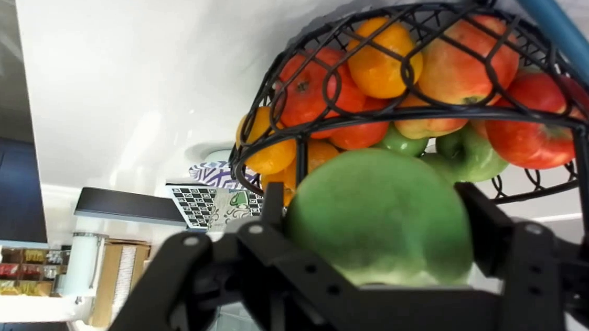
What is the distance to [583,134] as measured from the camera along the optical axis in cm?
21.4

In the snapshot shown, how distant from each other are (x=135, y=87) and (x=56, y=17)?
11.2cm

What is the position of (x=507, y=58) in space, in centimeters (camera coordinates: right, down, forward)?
(13.7, -6.9, 24.7)

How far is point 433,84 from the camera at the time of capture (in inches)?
10.03

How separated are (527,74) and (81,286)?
218.2 cm

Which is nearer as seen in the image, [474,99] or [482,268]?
[482,268]

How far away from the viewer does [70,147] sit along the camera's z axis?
1.957ft

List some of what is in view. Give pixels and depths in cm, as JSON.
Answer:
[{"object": "single green apple", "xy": [382, 218], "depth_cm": 13.0}]

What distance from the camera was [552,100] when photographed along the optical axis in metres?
0.238

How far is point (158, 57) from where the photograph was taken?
350 mm

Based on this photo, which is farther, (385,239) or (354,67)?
(354,67)

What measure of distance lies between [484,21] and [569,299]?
19.8cm

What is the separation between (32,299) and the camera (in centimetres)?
353.2

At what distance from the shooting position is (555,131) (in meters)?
0.261

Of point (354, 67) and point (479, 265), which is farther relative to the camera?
point (354, 67)

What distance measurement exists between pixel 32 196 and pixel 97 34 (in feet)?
8.319

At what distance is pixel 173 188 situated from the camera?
0.818m

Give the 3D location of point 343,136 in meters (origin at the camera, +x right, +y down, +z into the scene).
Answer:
(0.040, -0.023, 0.314)
